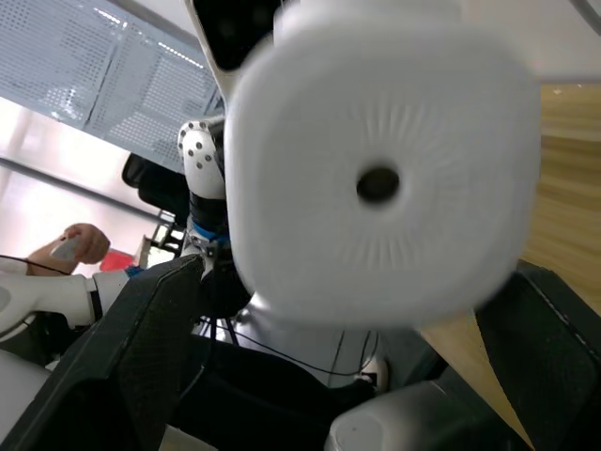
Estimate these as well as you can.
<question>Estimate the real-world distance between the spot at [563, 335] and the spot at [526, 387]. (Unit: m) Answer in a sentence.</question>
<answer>distance from the spot at [563, 335] to the spot at [526, 387] is roughly 0.017 meters</answer>
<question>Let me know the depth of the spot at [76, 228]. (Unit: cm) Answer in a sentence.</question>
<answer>In camera coordinates, the spot at [76, 228] has a depth of 76.6 centimeters.</answer>
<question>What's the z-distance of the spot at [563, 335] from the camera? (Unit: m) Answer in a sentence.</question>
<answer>The spot at [563, 335] has a depth from the camera of 0.064 meters.</answer>
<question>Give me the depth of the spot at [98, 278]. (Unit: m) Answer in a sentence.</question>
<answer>The spot at [98, 278] has a depth from the camera of 0.357 meters.</answer>
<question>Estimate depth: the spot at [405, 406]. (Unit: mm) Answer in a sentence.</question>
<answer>The camera sees the spot at [405, 406] at a depth of 488 millimeters.</answer>
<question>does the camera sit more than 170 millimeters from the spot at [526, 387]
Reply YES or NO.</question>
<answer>NO</answer>
